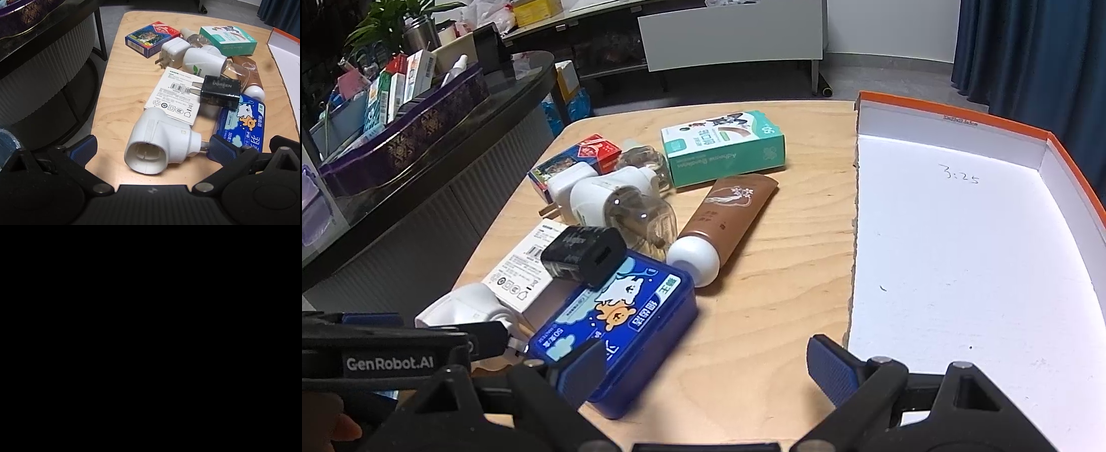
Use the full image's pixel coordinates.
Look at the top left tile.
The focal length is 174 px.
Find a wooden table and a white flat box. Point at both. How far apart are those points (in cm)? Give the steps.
Wooden table: at (117, 82), depth ≈ 24.9 cm
White flat box: at (175, 98), depth ≈ 20.2 cm
Difference across the image ≈ 8.2 cm
Depth difference = 24.9 - 20.2 = 4.7 cm
Straight-line distance = sqrt(difference across the image^2 + depth difference^2) = sqrt(8.2^2 + 4.7^2) = 9.5 cm
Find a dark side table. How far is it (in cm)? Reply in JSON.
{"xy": [38, 35], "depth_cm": 22.4}
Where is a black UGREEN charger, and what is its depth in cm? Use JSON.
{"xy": [221, 91], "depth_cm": 18.2}
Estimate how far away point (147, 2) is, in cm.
135.0
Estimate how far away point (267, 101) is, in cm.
24.3
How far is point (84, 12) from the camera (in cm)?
30.5
